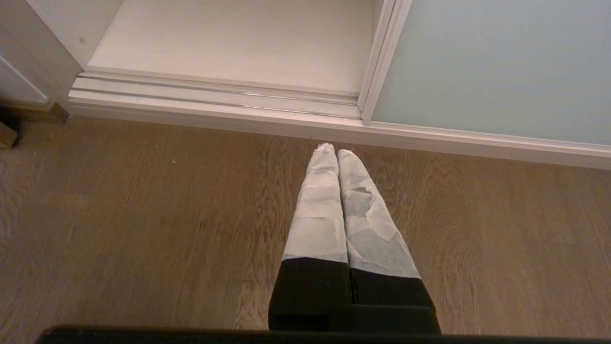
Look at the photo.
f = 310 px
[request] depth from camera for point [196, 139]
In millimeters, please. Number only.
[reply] 840
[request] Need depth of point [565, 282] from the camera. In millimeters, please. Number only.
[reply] 722
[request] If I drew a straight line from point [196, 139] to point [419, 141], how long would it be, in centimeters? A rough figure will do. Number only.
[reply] 60
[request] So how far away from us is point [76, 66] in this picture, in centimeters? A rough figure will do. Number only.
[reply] 82
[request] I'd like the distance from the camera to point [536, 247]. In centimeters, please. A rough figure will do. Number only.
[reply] 76
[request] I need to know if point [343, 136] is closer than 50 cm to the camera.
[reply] No
